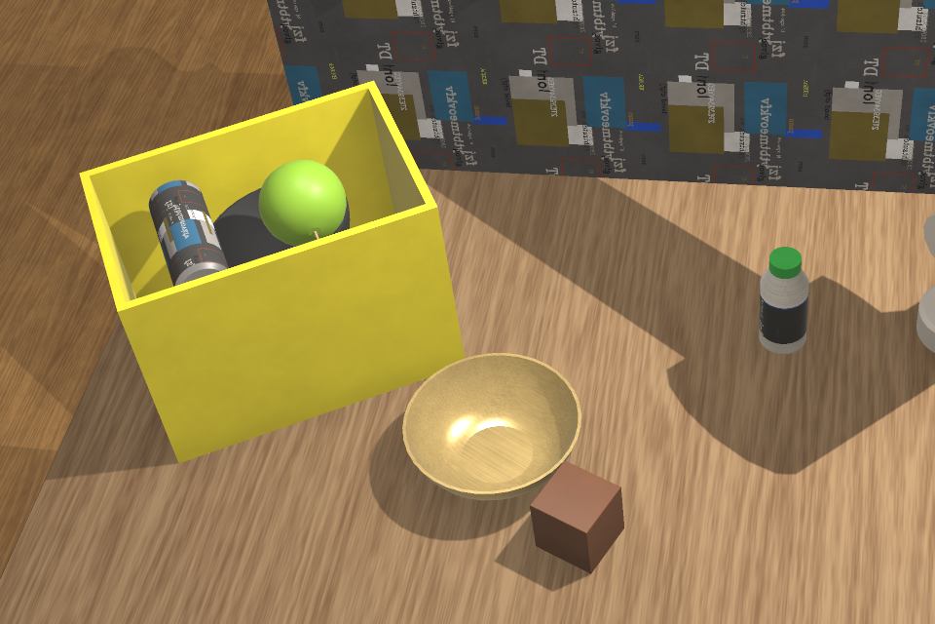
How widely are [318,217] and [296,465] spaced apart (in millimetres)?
245

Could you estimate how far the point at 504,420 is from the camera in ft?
5.186

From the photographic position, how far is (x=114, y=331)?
5.679ft

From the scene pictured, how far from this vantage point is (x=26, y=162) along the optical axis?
130.90 inches

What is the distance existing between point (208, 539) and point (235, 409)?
0.421ft

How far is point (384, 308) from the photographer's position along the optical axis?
5.078 feet

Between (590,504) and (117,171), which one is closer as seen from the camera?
(590,504)

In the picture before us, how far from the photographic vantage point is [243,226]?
1.630 meters

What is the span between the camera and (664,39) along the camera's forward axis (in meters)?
2.072

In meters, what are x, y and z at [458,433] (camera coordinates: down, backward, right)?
(0.117, -1.575, -0.009)

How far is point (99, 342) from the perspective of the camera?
116.34 inches

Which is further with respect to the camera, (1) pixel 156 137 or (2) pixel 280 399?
(1) pixel 156 137

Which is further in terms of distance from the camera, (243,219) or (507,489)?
(243,219)

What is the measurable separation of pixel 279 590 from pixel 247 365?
0.213m

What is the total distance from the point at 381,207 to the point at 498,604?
47.5cm

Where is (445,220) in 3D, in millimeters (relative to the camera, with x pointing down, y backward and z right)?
(-100, -1787, -24)

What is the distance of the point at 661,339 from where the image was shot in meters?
1.634
